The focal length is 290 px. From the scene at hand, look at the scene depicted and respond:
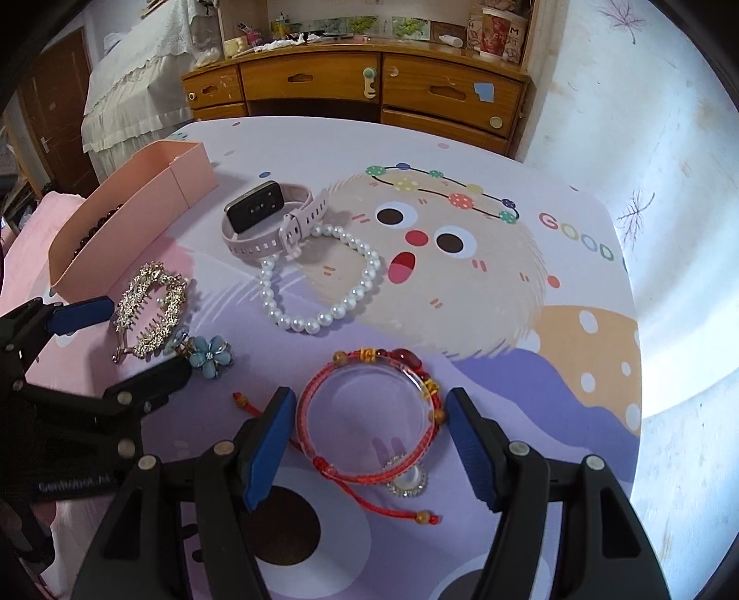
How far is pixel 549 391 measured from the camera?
12.4cm

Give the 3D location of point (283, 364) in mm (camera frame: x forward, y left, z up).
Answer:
(132, 43, -23)

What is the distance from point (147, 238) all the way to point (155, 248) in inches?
0.57

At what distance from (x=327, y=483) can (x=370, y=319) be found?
0.08 metres

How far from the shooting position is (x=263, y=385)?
12.7 cm

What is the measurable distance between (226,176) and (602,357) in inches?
13.34

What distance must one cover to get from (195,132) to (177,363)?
0.41 m

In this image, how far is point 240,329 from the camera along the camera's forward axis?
0.14 metres

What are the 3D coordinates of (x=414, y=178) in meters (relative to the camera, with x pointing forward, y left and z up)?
(0.211, -0.035, 0.114)

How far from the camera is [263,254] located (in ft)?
0.51

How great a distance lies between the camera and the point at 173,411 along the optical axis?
0.12 metres

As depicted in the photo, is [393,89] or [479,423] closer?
[479,423]

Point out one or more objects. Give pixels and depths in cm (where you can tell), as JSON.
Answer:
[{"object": "wooden dresser", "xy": [370, 88], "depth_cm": 54.0}, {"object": "red cord bracelet", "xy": [370, 411]}, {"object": "cartoon-printed cloth", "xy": [462, 277], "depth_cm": 15.9}, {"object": "pearl bracelet", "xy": [319, 282]}, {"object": "white wall", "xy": [647, 139]}, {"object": "bed", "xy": [134, 93]}]

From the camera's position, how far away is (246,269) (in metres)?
0.16

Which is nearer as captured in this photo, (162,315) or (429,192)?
(162,315)

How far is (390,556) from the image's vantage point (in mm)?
88

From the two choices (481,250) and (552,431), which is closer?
(552,431)

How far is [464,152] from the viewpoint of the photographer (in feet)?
0.79
